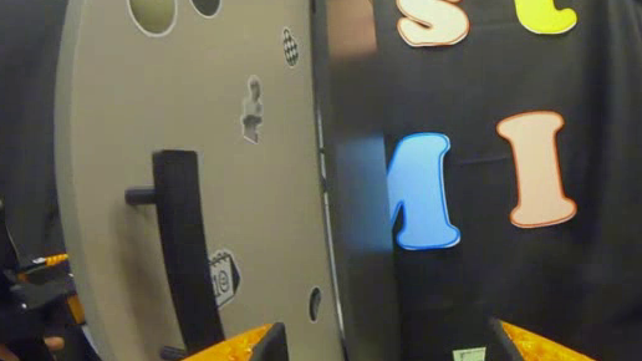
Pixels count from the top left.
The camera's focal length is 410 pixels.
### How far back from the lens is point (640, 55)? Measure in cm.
62.0 cm.

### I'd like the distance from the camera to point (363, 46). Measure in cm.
63.5 cm.

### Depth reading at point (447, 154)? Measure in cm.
83.2 cm.

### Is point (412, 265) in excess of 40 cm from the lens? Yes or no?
Yes.

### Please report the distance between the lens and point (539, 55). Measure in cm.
76.6 cm.

